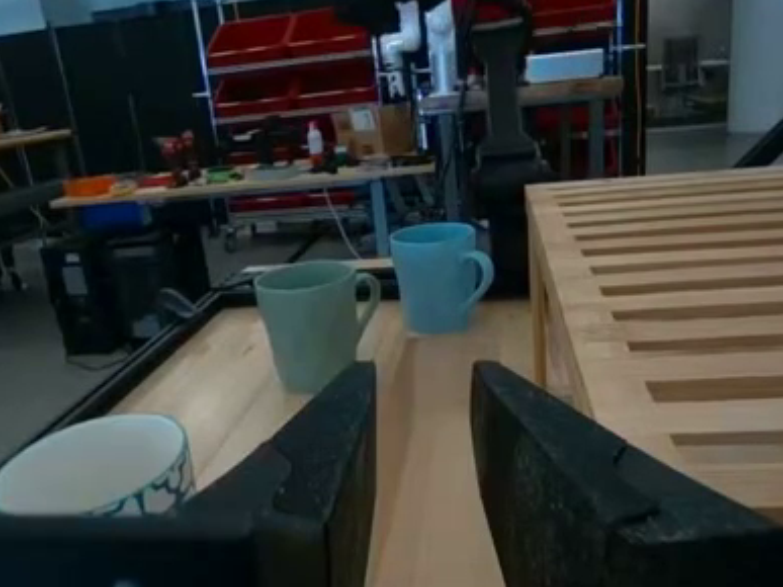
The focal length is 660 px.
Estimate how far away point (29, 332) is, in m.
3.589
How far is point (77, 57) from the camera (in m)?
4.273
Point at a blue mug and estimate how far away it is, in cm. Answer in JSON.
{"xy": [440, 264], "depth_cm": 63.7}
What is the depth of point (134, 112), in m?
4.216
